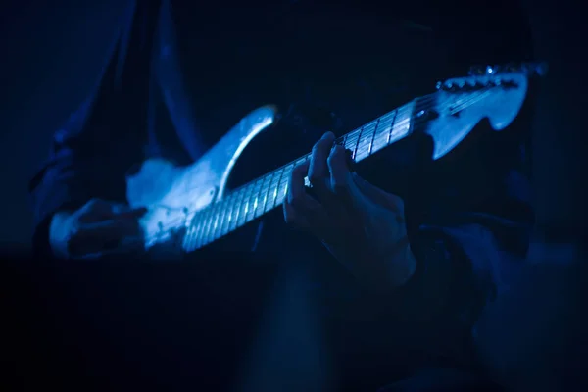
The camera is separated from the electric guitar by 94.8 cm.
